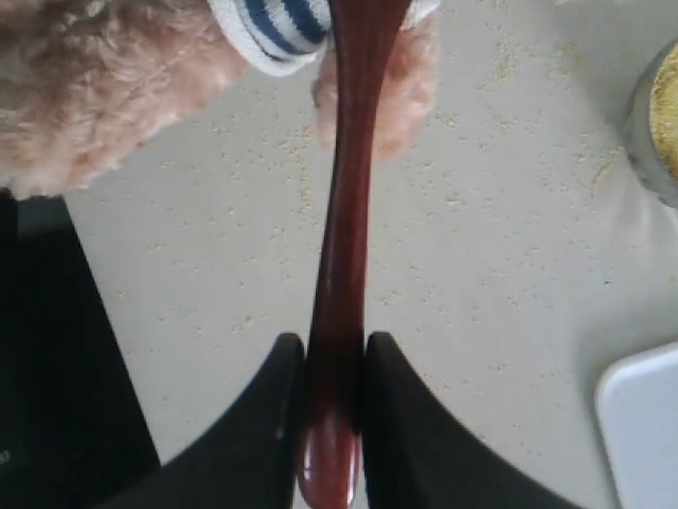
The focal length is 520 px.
Input: From where this photo was taken, how far away is pixel (x=507, y=151)?
Output: It's roughly 405 mm from the lens.
Input: In the actual world, pixel (x=518, y=34) is how far from pixel (x=502, y=460)?
Output: Roughly 406 mm.
Input: I'd like the distance from the camera to pixel (x=295, y=305).
Output: Estimated at 388 mm.
Input: From where this photo was taken, how far away is pixel (x=275, y=30)?
Output: Somewhere near 221 mm.
Input: What's the camera depth reading for pixel (x=518, y=34)?
Output: Pixel (x=518, y=34) sits about 411 mm away.
